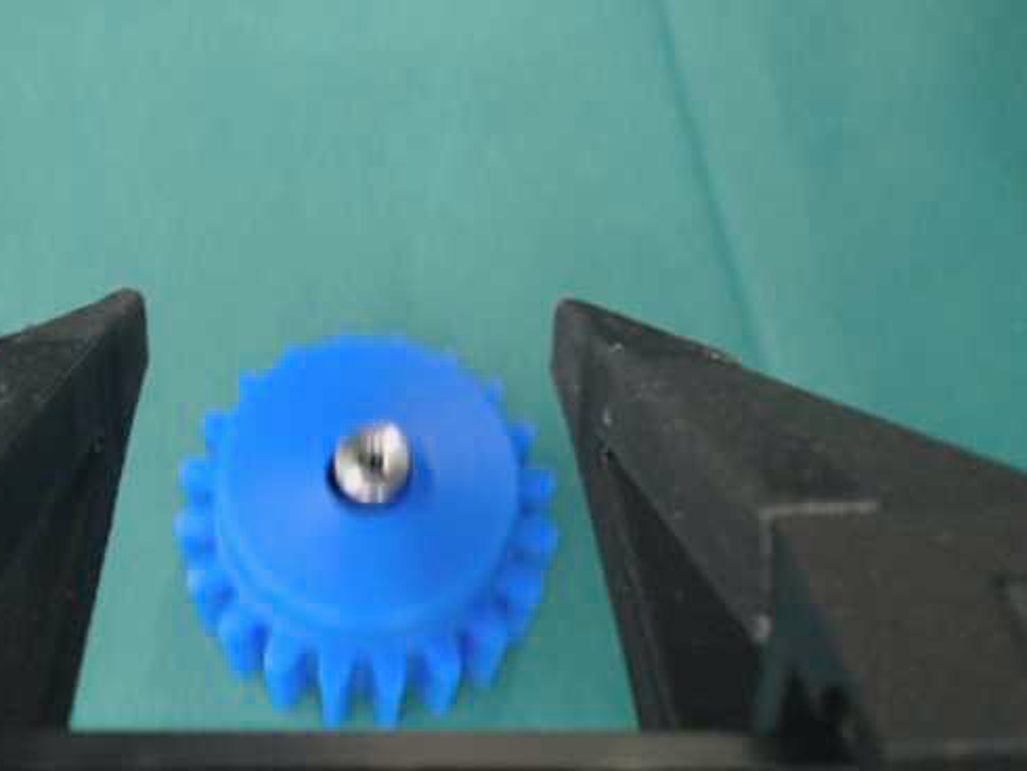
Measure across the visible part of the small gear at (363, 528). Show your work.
Actual span: about 6.5 cm
Edge pixels: (276, 702), (448, 359)
Span in the image = sqrt((448 - 276)^2 + (702 - 359)^2) = 384 px
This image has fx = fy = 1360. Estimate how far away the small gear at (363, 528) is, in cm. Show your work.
Distance from the camera = focal length * actual span / span in the image = 1360 * 6.5 / 384 = 23.0 cm
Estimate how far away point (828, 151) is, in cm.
29.9
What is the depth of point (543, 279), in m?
0.28
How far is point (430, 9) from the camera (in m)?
0.32
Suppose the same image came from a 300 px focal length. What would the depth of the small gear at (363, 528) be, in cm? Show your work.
Distance from the camera = focal length * actual span / span in the image = 300 * 6.5 / 384 = 5.1 cm
